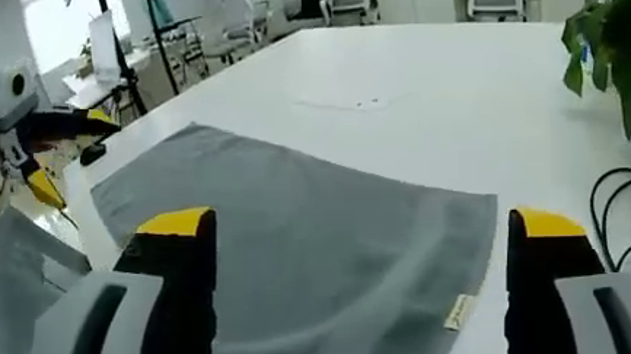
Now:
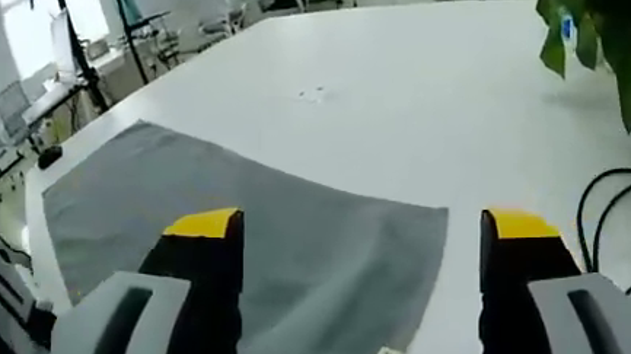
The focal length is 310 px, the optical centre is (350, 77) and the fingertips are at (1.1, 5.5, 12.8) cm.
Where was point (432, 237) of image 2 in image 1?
[484, 217]
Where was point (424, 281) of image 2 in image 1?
[482, 249]
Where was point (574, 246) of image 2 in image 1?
[587, 225]
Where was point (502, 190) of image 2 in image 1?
[531, 183]
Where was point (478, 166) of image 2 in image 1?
[514, 165]
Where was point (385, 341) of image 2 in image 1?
[461, 290]
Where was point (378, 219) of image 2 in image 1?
[441, 204]
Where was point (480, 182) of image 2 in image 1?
[516, 177]
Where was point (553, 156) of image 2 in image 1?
[569, 158]
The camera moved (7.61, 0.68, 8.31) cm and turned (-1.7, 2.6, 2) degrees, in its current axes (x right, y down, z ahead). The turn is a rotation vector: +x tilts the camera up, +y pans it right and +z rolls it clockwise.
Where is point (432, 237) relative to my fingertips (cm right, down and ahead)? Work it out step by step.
Match in image 1: (484, 217)
Lens distortion: too large to triangulate
Depth by eye ≈ 24.5 cm
Right of the camera ≈ 7.4 cm
Down from the camera ≈ 14.5 cm
Offset = (right, down, depth) - fingertips = (7.4, 14.5, 24.5) - (1.1, 5.5, 12.8) = (6.3, 9.0, 11.7) cm
Would the fingertips close on that exact spot? no
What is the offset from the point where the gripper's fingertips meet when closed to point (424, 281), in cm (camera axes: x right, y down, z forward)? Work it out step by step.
Match in image 1: (482, 249)
Lens distortion: noticeable, but triangulation still works here
Corrected for the turn = (482, 249) rotated by (1.7, -2.6, -2) degrees = (469, 230)
Disparity in y = 230 - 281 = -51 px
Pixels from centre = 230 - 77 = 153 px
Depth = (focal length · move down - pixels from centre · move ahead) / disparity = (310 · 0.68 - 153 · 8.31) / (-51) = (210.8 - 1271.43) / (-51) = -1060.63 / (-51) = 20.8 cm
Right of the camera ≈ 6.1 cm
Down from the camera ≈ 16.8 cm
Offset = (right, down, depth) - fingertips = (6.1, 16.8, 20.8) - (1.1, 5.5, 12.8) = (5.0, 11.3, 8.0) cm
Would the fingertips close on that exact spot? no
